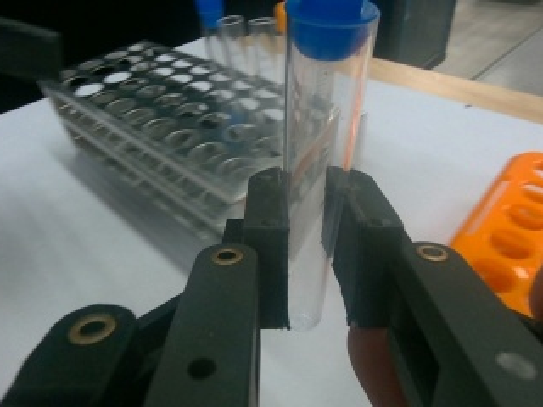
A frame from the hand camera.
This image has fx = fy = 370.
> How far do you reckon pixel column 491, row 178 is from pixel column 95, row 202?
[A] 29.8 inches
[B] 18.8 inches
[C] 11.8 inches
C
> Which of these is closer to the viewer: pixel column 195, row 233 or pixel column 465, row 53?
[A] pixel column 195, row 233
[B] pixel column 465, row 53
A
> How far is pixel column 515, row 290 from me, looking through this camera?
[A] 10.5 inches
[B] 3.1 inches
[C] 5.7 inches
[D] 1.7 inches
C
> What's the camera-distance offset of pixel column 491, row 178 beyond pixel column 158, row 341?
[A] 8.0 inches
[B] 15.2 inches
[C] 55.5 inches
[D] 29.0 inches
A
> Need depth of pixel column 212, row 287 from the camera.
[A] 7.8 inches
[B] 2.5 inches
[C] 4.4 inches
B
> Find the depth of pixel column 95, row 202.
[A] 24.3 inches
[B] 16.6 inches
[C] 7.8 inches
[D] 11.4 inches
D
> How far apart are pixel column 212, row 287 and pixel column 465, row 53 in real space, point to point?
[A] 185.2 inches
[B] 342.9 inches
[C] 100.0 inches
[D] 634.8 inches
C
